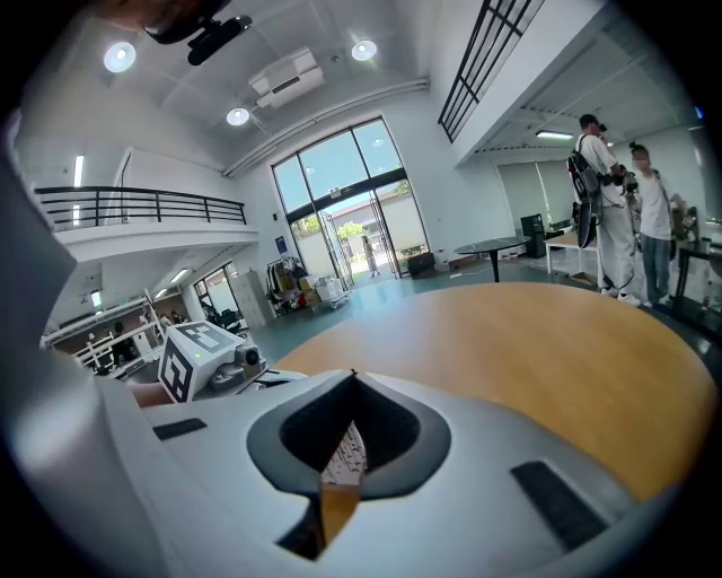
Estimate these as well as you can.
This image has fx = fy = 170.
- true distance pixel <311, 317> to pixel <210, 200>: 3.7 m
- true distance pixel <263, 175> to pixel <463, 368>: 5.5 m
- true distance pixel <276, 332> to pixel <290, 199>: 3.4 m
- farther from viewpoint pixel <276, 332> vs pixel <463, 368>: pixel <276, 332>
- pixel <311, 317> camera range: 3.4 m
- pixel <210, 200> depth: 3.0 m
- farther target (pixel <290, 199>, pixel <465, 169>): pixel <290, 199>
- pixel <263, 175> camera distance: 3.8 m
